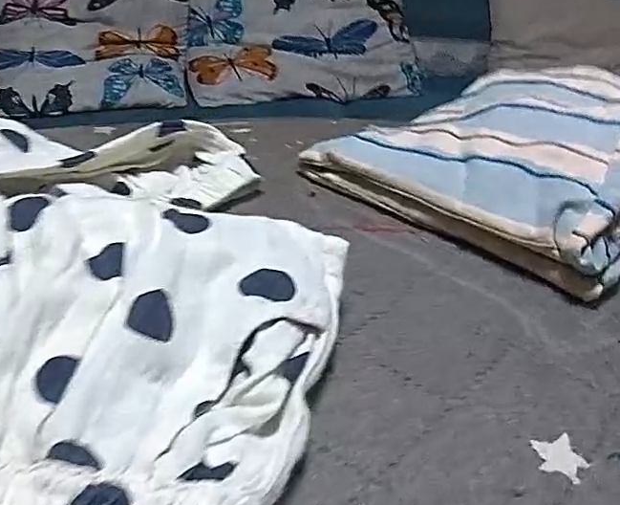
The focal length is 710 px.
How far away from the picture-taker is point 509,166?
13.92 inches

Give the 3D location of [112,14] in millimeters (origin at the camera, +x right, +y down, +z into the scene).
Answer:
(-471, -611, 1670)

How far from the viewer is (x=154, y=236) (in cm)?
25.6

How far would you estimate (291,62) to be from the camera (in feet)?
5.620

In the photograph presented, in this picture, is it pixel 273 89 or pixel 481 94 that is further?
pixel 273 89

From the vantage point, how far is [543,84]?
1.452 feet

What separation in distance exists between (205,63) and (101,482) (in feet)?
5.276

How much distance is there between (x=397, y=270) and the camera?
33.2 centimetres

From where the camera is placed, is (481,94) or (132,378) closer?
(132,378)

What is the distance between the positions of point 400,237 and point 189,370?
0.170 m

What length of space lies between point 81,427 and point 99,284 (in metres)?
0.056

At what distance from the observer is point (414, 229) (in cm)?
37.0

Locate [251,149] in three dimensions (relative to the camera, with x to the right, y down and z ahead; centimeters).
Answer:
(-3.7, -6.8, 46.4)

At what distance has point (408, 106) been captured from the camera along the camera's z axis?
1698mm

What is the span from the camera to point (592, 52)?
5.919ft

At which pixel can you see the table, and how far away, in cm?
[575,471], 22.1 cm

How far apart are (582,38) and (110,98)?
49.36 inches

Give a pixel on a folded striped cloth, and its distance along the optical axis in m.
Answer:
[537, 164], 0.348 m

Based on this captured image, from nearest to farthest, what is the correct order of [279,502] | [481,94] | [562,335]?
[279,502] → [562,335] → [481,94]
